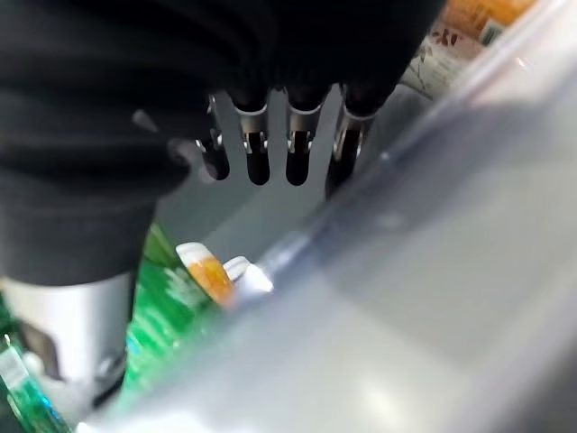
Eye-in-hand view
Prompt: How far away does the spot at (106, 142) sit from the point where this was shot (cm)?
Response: 5.2 centimeters

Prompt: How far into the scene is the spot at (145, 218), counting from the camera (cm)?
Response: 7.3 centimeters

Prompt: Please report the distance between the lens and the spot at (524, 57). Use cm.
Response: 13.2 centimeters

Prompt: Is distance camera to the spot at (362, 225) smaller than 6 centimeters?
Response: no

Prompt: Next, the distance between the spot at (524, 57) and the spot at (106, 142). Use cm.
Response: 18.0 centimeters

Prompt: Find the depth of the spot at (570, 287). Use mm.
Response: 112 millimeters

